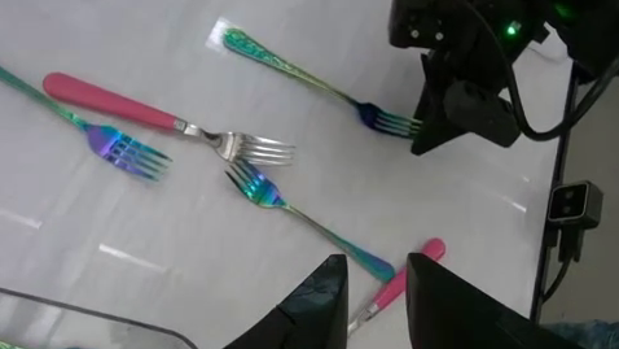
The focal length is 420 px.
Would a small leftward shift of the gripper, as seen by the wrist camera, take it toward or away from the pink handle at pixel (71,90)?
Toward
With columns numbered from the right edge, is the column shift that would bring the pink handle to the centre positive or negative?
Negative
